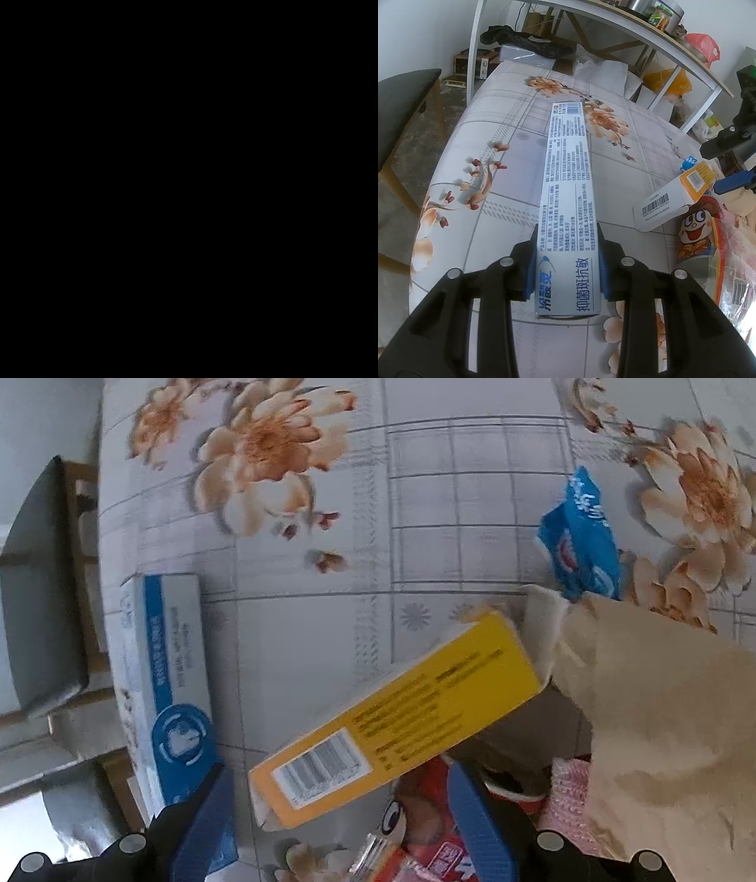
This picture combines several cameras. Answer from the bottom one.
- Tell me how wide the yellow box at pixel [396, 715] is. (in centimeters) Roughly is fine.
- It measures about 3 centimeters.
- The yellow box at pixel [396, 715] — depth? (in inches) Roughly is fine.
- Around 5 inches.
